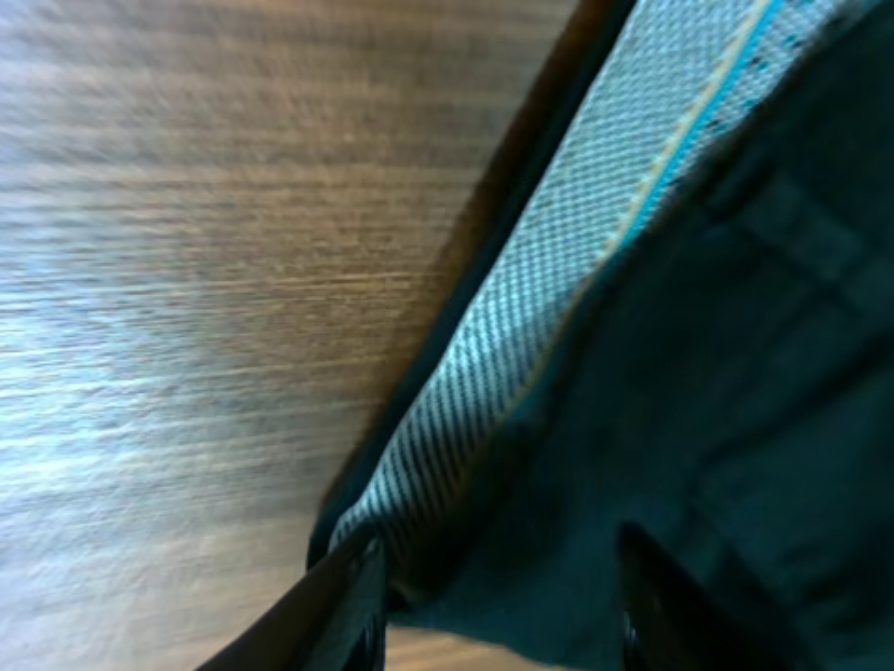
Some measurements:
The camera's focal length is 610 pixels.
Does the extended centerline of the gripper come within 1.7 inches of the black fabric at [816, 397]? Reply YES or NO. NO
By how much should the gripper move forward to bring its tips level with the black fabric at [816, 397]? 4.5 centimetres
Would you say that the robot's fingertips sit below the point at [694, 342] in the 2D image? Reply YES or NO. YES
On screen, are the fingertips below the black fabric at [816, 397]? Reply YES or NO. YES
